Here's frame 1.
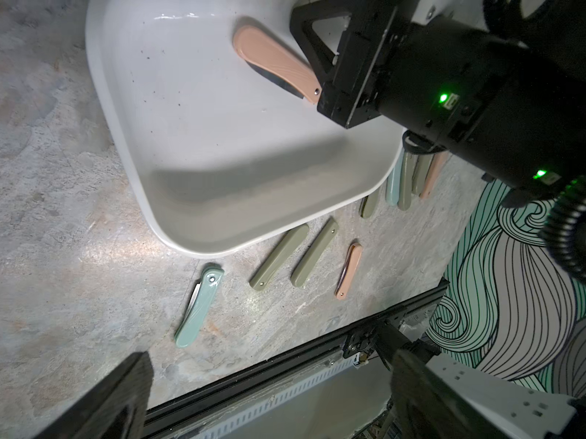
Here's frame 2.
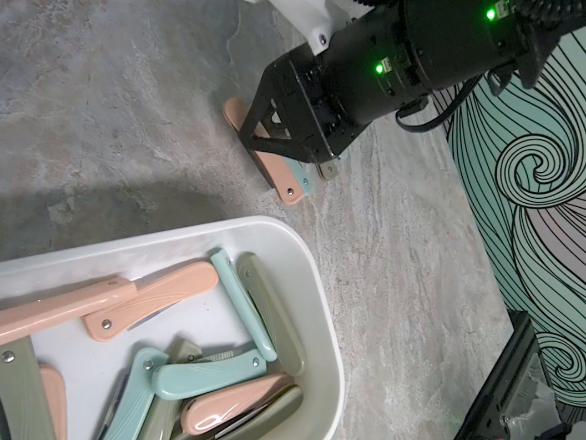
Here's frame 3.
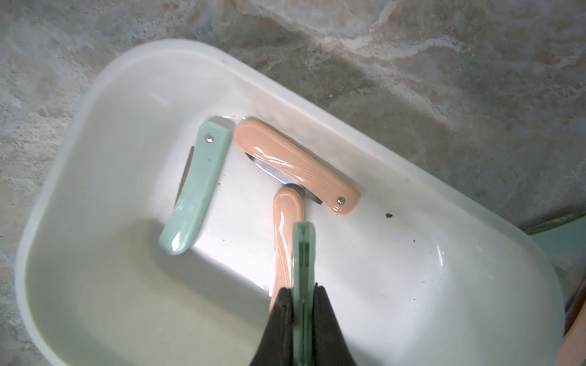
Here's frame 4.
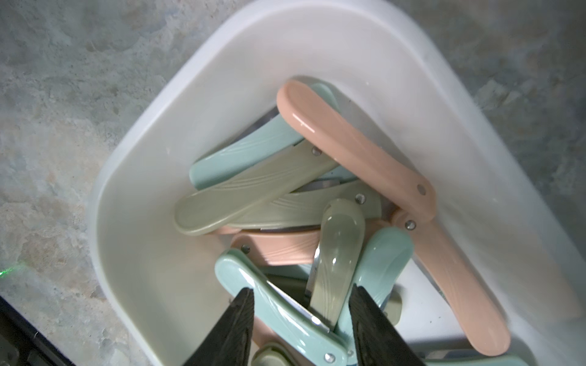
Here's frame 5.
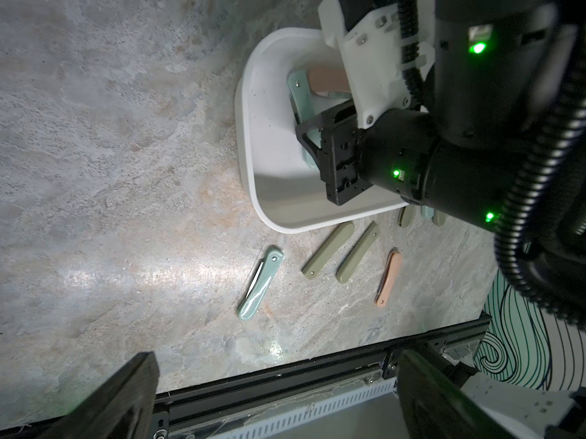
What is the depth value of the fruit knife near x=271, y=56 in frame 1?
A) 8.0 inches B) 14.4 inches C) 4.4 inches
A) 8.0 inches
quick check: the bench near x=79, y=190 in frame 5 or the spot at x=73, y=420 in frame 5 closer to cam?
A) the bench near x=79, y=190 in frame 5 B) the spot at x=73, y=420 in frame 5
B) the spot at x=73, y=420 in frame 5
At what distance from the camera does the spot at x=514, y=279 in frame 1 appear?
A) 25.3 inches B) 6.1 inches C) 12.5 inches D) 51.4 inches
A) 25.3 inches
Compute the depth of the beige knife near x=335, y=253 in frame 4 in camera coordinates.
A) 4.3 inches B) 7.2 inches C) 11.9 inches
A) 4.3 inches
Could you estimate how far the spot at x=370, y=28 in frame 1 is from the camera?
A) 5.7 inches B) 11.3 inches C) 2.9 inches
A) 5.7 inches
